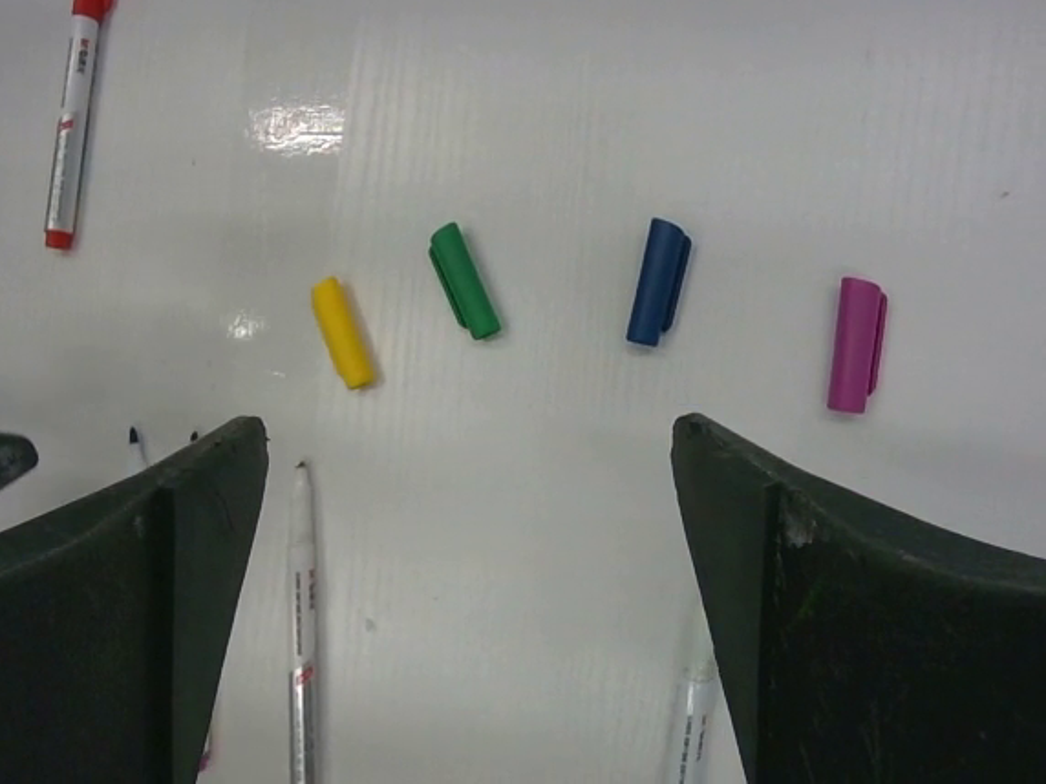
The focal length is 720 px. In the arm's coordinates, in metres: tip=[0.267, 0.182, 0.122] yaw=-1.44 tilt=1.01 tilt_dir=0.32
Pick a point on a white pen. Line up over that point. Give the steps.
White pen: at (304, 587)
Going straight down, the gripper lands at: (558, 425)
Gap right in the picture ≈ -0.096 m
Gap up in the picture ≈ -0.060 m
Picture right, in the arm's axes = (cos(yaw), sin(yaw)) = (cos(-1.44), sin(-1.44)) = (0.130, -0.991)
Picture up, in the arm's axes = (-sin(yaw), cos(yaw)) = (0.991, 0.130)
Move = gap right × picture right + gap up × picture up = -0.096 × (0.130, -0.991) + (-0.060) × (0.991, 0.130) = (-0.072, 0.087) m
Goal = tip + move = (0.267, 0.182) + (-0.072, 0.087) = (0.195, 0.269) m
Distance to move = √((-0.072)² + 0.087²) = 0.113 m
Already lined up (within 0.02 m)? 0.113 ≥ 0.02, so no
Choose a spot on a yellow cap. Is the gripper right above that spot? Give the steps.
Yellow cap: at (328, 298)
Going straight down, the gripper lands at: (558, 425)
Gap right in the picture ≈ -0.084 m
Gap up in the picture ≈ 0.047 m
Picture right, in the arm's axes = (cos(yaw), sin(yaw)) = (cos(-1.44), sin(-1.44)) = (0.130, -0.991)
Picture up, in the arm's axes = (-sin(yaw), cos(yaw)) = (0.991, 0.130)
Move = gap right × picture right + gap up × picture up = -0.084 × (0.130, -0.991) + 0.047 × (0.991, 0.130) = (0.036, 0.089) m
Goal = tip + move = (0.267, 0.182) + (0.036, 0.089) = (0.303, 0.271) m
Distance to move = √(0.036² + 0.089²) = 0.096 m
Lined up (within 0.02 m)? 0.096 ≥ 0.02, so no
